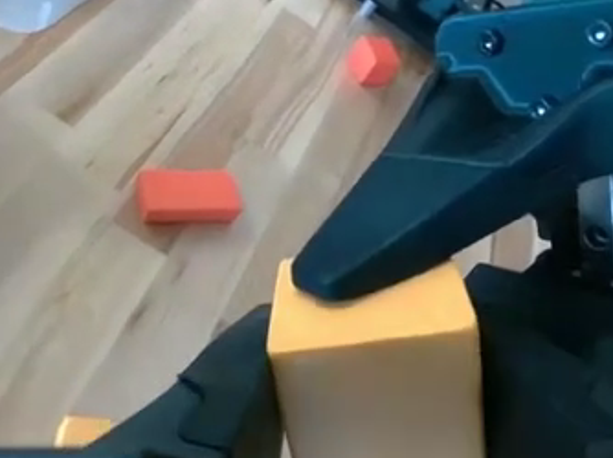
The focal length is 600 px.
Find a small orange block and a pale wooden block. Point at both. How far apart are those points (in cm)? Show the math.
Small orange block: at (182, 196), depth ≈ 35.5 cm
Pale wooden block: at (375, 356), depth ≈ 8.4 cm
Difference in the image plane ≈ 9.8 cm
Depth difference = 35.5 − 8.4 = 27.1 cm
Total distance = √(difference in the image plane² + depth difference²) = √(9.8² + 27.1²) = 28.8 cm
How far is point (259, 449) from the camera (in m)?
0.078
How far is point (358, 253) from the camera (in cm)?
9.6
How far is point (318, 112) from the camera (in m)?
0.473
